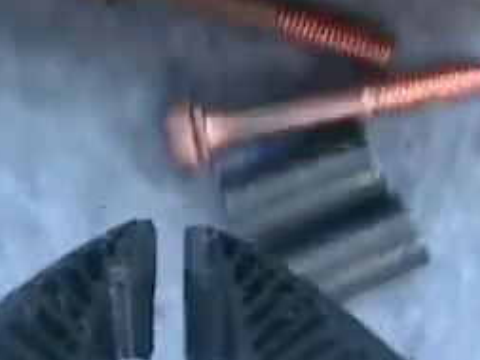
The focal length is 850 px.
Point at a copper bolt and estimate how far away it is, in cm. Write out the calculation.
Position in the image: (202, 133)
Endpoints: (170, 141), (479, 64)
Apparent size = √((479 - 170)² + (141 - 64)²) = 318 px
Real size ≈ 7.4 cm
Depth = focal length × real size / apparent size = 850 × 7.4 / 318 = 19.8 cm
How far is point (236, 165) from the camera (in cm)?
20.7
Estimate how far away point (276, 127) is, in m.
0.200
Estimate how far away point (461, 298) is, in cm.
20.5
